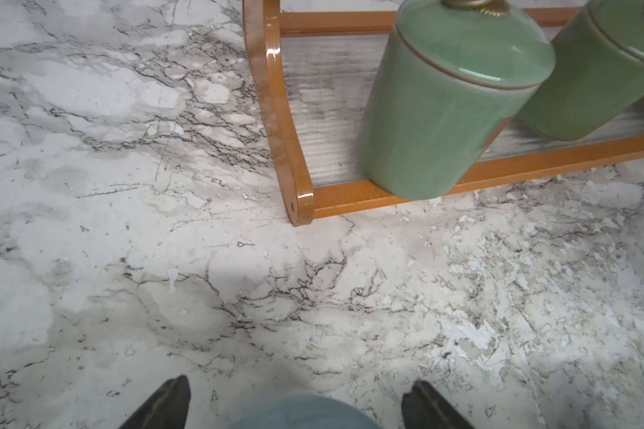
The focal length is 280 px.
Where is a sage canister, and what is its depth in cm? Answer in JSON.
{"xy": [468, 58], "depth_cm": 12.2}
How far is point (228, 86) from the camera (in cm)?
24.2
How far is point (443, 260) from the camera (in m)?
0.211
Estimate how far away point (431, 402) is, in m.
0.081
